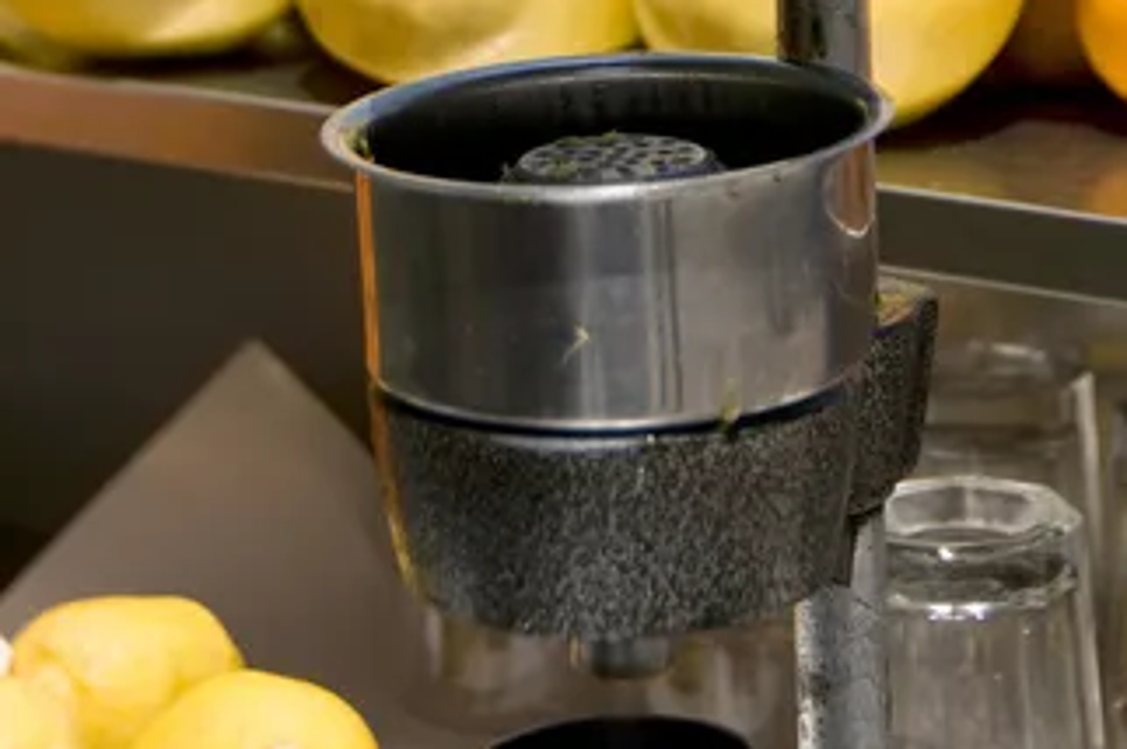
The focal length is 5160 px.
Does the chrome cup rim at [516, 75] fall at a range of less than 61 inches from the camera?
Yes.

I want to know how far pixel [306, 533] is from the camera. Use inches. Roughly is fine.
That's 61 inches.

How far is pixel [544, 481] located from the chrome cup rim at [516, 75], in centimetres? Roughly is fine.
About 11 centimetres apart.

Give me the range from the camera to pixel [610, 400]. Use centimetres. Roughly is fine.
Somewhere near 100 centimetres.

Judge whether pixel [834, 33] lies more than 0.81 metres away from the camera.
Yes.

